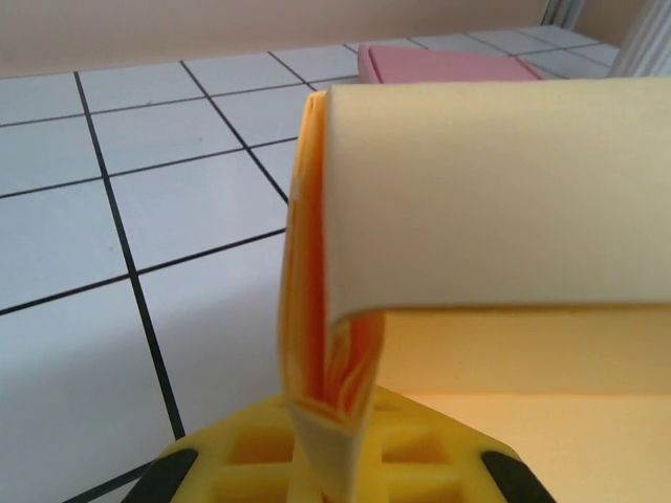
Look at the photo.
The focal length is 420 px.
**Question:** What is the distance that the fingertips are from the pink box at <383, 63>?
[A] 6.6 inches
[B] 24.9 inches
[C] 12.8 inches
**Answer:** C

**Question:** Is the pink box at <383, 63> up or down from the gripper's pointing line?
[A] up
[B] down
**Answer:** A

